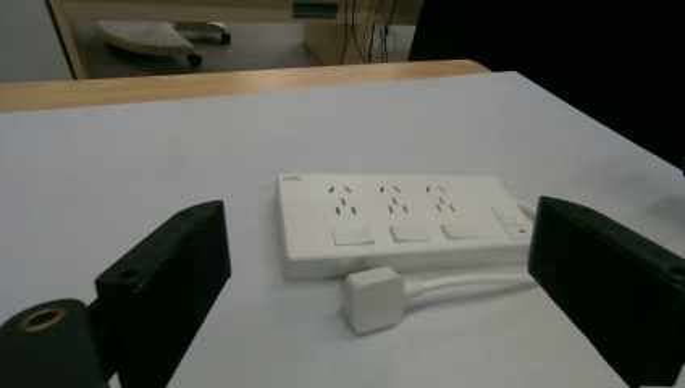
Compare the depth of the power strip at (409, 222) and the plug at (374, 286); which is closer to the camera? -> The plug
Would the plug at (374, 286) make it through a 2 cm-wide passage? Yes or no? -> No
